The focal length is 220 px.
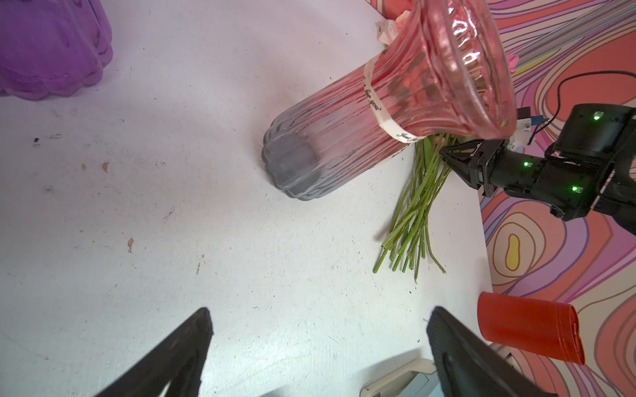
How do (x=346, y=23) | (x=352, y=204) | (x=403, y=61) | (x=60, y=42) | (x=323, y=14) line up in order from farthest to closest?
(x=346, y=23)
(x=323, y=14)
(x=352, y=204)
(x=60, y=42)
(x=403, y=61)

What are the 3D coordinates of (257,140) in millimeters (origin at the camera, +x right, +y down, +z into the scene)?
(-75, -61, 268)

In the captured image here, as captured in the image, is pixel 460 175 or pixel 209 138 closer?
pixel 209 138

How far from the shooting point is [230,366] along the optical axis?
21.3 cm

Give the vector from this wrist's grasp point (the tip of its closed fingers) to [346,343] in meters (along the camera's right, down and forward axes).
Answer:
(0.036, 0.134, 0.202)

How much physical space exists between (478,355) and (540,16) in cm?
83.2

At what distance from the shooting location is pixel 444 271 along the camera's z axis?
0.44m

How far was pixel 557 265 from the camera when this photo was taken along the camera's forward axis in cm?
55.2

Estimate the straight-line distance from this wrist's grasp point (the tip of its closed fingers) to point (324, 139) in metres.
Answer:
0.13

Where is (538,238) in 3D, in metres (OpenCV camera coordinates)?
(0.577, 0.107, 0.586)

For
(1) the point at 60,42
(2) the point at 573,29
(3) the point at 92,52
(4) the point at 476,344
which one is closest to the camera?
(4) the point at 476,344

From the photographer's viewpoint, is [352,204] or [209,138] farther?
[352,204]

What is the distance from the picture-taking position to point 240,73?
0.883 feet

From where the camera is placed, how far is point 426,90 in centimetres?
11.8

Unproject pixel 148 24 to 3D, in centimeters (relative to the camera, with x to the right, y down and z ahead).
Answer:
(-17.0, -15.8, 22.0)

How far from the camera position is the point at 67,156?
17.2cm

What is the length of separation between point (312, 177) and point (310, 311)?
0.16 m

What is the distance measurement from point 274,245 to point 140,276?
12.3 cm

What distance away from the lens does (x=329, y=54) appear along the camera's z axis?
1.223 feet

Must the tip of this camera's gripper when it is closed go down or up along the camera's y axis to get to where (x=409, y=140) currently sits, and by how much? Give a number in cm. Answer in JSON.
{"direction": "up", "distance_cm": 8.8}

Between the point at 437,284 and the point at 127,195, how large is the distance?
0.51 metres

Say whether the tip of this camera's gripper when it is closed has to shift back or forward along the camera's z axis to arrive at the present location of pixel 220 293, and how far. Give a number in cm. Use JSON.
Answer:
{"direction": "forward", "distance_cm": 12.4}

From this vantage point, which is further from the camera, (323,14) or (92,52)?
(323,14)

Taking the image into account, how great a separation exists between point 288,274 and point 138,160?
183mm

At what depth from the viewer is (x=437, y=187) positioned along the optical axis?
1.549 ft

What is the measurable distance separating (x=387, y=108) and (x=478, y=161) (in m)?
0.30

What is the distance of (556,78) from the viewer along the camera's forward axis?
595 mm
